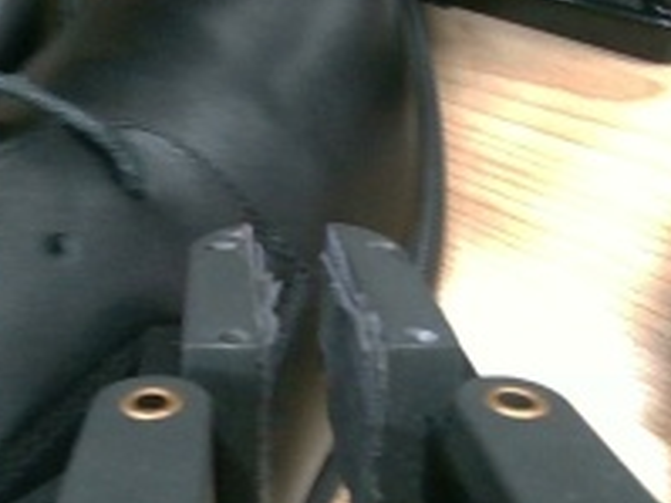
**Question:** Can you tell how far the spot at pixel 618,89 is from the camera? Reply in plain English.
**Answer:** Approximately 19.6 cm.

**Question:** Tell me the distance between the camera and the spot at pixel 207,281. Reply in plain English.
**Answer:** That's 8.5 cm.

**Question:** Please tell me the depth of the spot at pixel 399,62 as seen from the camera. Reply in plain English.
**Answer:** That's 17.3 cm.

**Question:** What is the distance between the spot at pixel 399,62 and the spot at pixel 537,8, measured point to point? Reply in plain English.
**Answer:** About 5.3 cm, straight-line.

**Question:** What's the distance to the spot at pixel 227,190 from the camera position? Reply in plain English.
**Answer:** The depth is 10.9 cm.

**Question:** ok so the spot at pixel 537,8 and the spot at pixel 389,474, which one is further away from the camera in this shot
Reply in plain English.
**Answer:** That would be the spot at pixel 537,8.

**Question:** how far between the spot at pixel 541,187 and the spot at pixel 618,89
Reply in plain English.
**Answer:** That's roughly 3.4 cm.

**Question:** How far into the scene is the spot at pixel 541,187, counting from the camera? Reply in plain English.
**Answer:** Looks like 18.7 cm.

